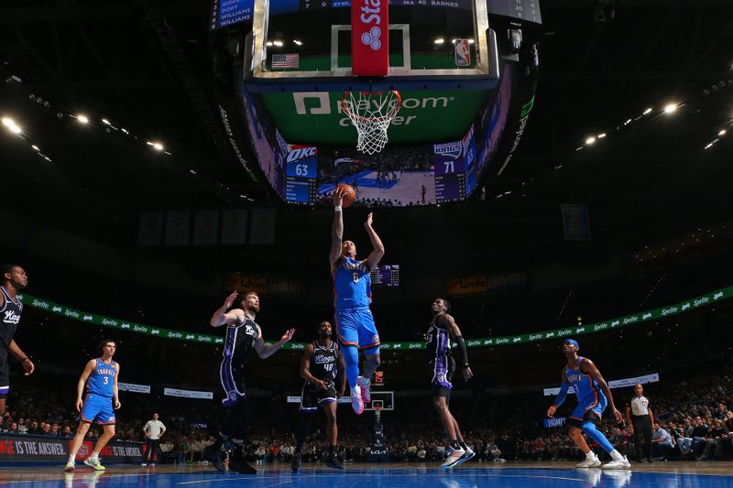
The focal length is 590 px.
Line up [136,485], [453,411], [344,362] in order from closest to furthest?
[136,485]
[344,362]
[453,411]

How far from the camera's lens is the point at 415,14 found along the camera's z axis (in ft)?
32.6

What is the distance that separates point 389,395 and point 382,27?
65.9 feet

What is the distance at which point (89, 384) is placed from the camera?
8.58 metres

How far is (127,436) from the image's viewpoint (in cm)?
2033

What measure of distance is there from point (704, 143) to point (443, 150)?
1234 centimetres

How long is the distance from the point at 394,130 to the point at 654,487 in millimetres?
10694

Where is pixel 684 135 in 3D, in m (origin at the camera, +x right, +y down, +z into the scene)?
(11.03, -3.78, 20.30)

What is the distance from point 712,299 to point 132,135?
22.5 metres

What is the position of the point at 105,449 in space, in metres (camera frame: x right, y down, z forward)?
(-7.49, 5.90, 16.84)

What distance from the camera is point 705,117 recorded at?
19.1m

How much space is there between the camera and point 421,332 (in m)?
32.5

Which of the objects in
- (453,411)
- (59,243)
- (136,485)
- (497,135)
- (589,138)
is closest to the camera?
(136,485)

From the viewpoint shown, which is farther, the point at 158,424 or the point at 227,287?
the point at 227,287

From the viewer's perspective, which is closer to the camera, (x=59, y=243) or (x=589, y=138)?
(x=589, y=138)

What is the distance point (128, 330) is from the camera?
26938mm

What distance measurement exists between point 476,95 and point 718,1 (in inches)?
211

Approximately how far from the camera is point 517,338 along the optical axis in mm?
30594

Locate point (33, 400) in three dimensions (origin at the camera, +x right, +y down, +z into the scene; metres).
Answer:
(-12.68, 5.96, 22.30)

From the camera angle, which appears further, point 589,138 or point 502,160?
point 589,138

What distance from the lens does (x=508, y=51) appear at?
8797 mm

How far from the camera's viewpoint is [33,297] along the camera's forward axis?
23.3 meters

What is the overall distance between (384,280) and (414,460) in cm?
791
